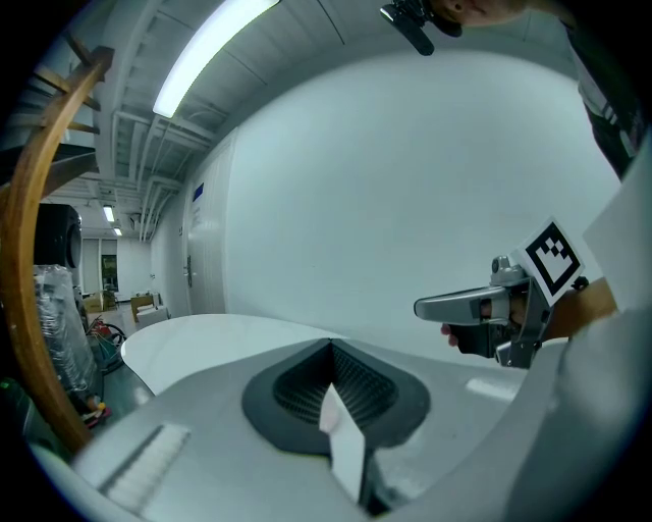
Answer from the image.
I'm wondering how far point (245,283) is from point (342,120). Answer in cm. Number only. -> 91.1
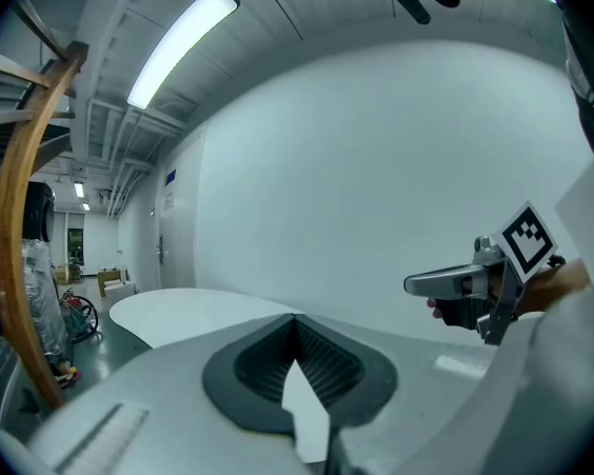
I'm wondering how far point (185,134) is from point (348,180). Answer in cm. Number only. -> 166.3
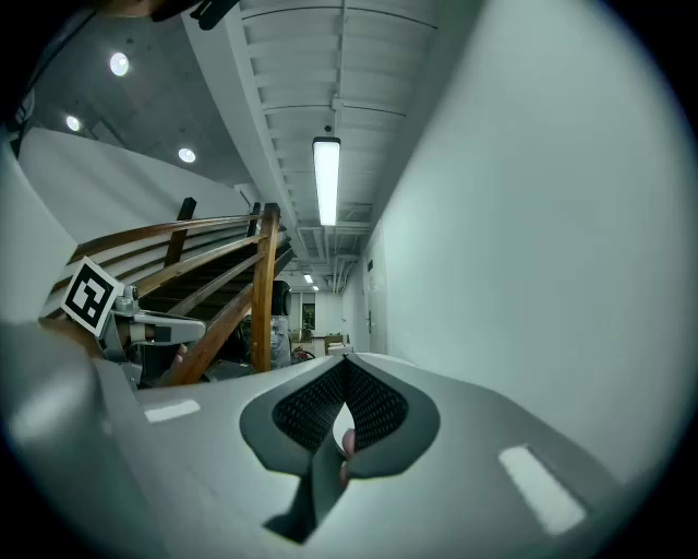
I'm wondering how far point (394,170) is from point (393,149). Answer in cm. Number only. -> 22.2
